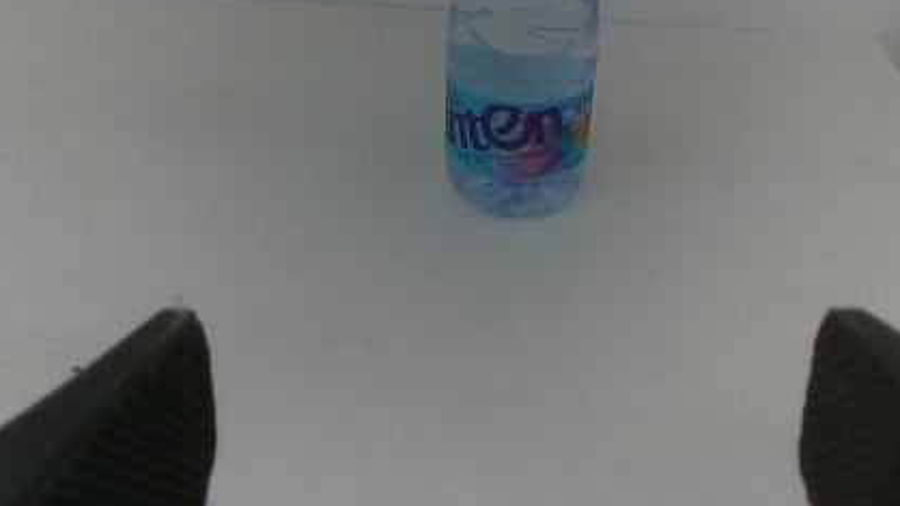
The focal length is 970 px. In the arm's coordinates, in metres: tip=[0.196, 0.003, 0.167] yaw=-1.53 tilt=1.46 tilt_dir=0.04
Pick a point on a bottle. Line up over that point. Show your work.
Bottle: at (524, 11)
Where the gripper would land: below the image
Offset right in the image ≈ 0.021 m
Offset up in the image ≈ 0.279 m
Image right, in the arm's axes = (cos(yaw), sin(yaw)) = (cos(-1.53), sin(-1.53)) = (0.041, -0.999)
Image up, in the arm's axes = (-sin(yaw), cos(yaw)) = (0.999, 0.041)
Move = offset right × image right + offset up × image up = 0.021 × (0.041, -0.999) + 0.279 × (0.999, 0.041) = (0.280, -0.010) m
Goal = tip + move = (0.196, 0.003) + (0.280, -0.010) = (0.476, -0.007) m
Distance to move = √(0.280² + (-0.010)²) = 0.280 m
Lined up before the move (within 0.02 m)? 0.280 ≥ 0.02, so no
